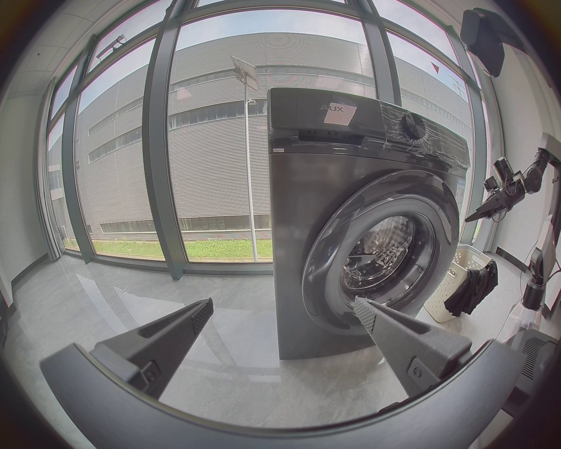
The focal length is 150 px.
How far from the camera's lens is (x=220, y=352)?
49.5 cm

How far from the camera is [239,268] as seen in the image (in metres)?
1.023

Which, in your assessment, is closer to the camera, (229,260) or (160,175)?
(160,175)

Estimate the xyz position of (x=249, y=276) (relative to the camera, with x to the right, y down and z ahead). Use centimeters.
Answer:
(-20.9, 35.9, 100.2)

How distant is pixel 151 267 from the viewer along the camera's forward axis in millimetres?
998

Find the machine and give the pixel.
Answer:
[363,234]

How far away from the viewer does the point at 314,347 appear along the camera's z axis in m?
0.430

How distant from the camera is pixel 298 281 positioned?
0.322 meters

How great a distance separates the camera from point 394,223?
323mm

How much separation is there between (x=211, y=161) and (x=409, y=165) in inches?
37.21

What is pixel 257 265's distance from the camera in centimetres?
105.6

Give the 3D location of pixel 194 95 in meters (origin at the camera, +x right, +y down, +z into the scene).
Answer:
(-0.529, -0.802, 0.680)

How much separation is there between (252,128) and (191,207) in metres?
0.632

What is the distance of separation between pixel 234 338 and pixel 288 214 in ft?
2.123

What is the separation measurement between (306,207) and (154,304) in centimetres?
104.6

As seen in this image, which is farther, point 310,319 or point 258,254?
point 258,254

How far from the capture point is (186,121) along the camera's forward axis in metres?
0.738

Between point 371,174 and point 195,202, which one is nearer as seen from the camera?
point 371,174

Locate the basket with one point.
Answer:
(458, 274)
